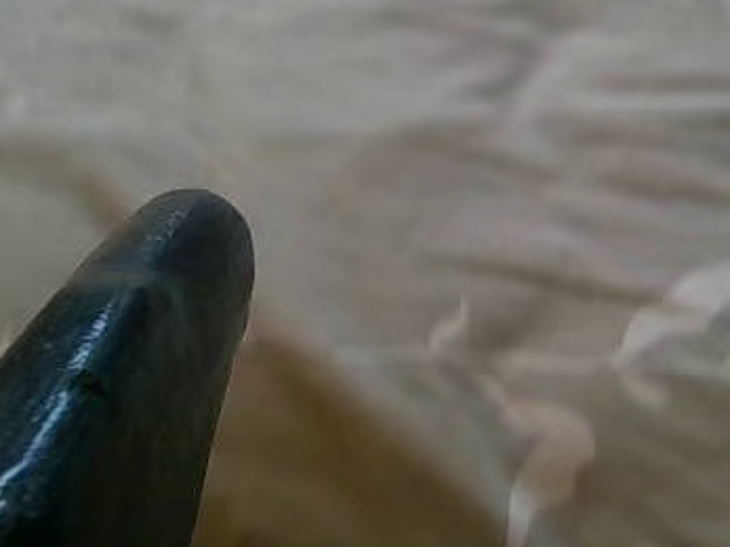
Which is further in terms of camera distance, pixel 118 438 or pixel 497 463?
pixel 497 463

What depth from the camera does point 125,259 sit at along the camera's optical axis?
0.083 metres

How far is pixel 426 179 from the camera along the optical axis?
0.296 m

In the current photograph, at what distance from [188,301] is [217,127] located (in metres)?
0.240

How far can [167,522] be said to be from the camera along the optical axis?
0.080 m

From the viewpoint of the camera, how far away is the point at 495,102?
311 millimetres

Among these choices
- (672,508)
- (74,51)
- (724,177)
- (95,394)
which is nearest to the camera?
(95,394)

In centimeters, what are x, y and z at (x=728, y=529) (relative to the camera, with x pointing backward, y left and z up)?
(-24.5, -10.8, -7.6)

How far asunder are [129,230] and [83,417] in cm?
3.3

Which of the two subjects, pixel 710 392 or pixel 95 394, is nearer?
pixel 95 394

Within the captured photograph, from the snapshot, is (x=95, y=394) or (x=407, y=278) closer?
(x=95, y=394)

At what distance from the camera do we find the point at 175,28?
341mm

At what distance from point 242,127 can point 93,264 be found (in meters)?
0.236

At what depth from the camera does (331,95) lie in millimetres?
317

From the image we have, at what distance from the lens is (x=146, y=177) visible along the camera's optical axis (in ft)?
1.002

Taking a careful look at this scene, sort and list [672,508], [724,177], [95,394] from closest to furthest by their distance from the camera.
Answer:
[95,394], [672,508], [724,177]

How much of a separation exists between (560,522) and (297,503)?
8.1cm

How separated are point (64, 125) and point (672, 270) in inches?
8.78

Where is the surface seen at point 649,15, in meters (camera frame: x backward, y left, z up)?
(-0.326, -0.115, 0.104)

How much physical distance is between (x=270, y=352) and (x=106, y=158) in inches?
3.86

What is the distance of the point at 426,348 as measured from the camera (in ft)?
0.884

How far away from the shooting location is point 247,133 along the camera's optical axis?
31.1 centimetres

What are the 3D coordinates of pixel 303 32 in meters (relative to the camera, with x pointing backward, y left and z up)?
(-0.334, 0.024, 0.096)
